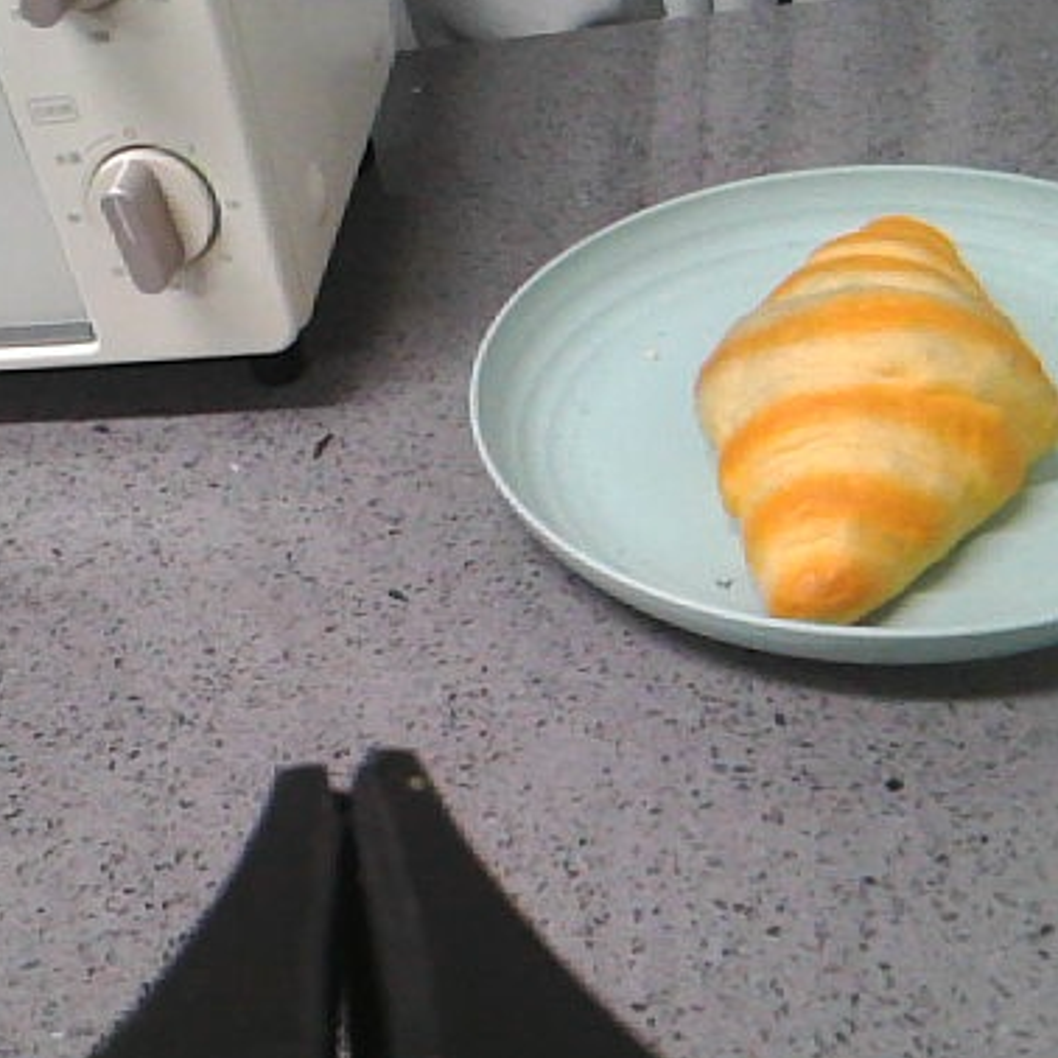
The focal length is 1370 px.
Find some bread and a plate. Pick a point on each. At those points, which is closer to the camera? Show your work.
Bread: pixel (877, 407), depth: about 31.1 cm
Plate: pixel (589, 440), depth: about 38.4 cm
Depths: 31.1 < 38.4
Answer: bread
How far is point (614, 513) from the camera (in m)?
0.36
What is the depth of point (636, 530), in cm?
35.1
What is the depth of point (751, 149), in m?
0.51
